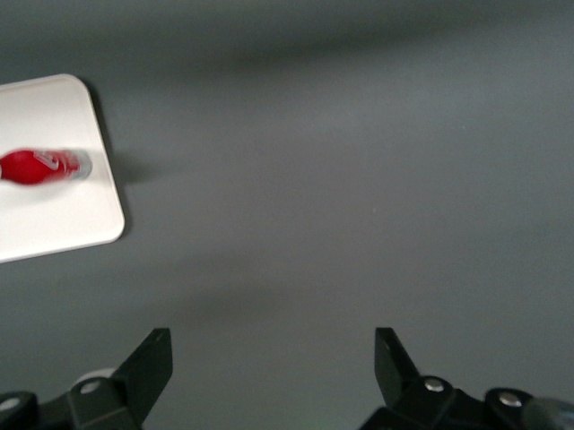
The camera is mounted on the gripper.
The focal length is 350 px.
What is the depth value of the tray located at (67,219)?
56.3 centimeters
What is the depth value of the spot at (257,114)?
54.6 centimeters
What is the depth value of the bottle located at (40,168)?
42.7 centimeters
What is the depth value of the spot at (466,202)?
58.0 centimeters
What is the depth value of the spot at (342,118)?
55.1 centimeters
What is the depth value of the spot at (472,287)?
60.7 centimeters
